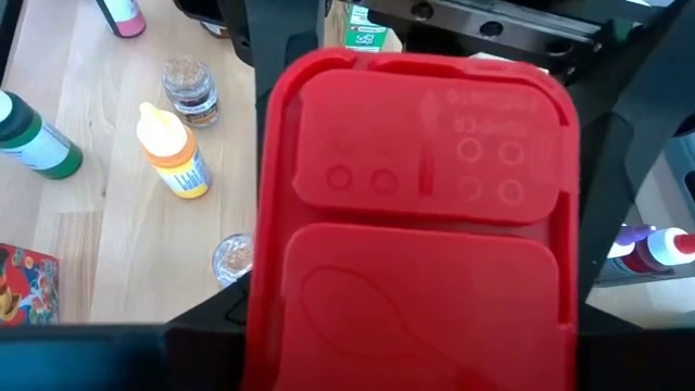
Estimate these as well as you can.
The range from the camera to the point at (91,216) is 289 mm.
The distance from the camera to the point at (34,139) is 247 mm.
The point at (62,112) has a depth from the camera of 314 mm.
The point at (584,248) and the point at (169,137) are 229 mm apart.
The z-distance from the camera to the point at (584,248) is 76 mm.
